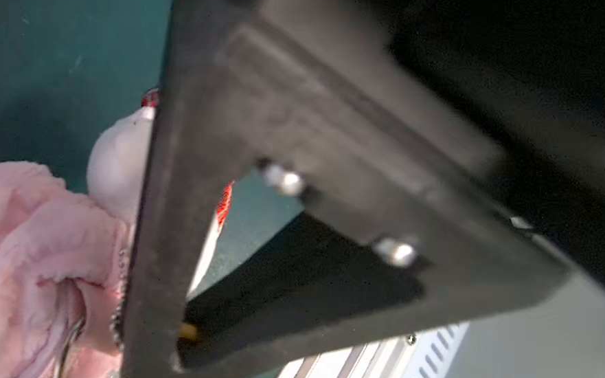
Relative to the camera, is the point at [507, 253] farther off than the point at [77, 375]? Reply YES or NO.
NO

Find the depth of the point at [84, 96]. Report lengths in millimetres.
Around 221 mm.

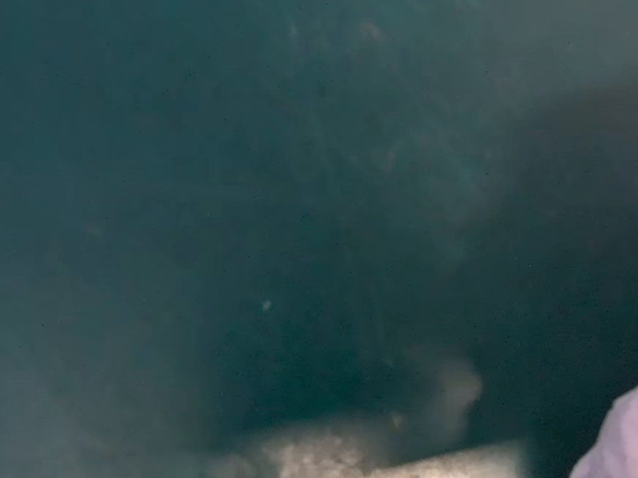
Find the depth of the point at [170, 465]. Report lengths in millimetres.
Around 101 mm.

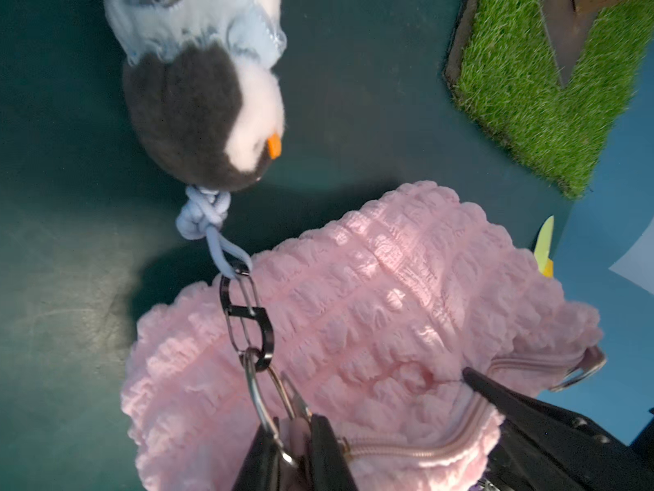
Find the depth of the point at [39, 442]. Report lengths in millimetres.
Around 140 mm.

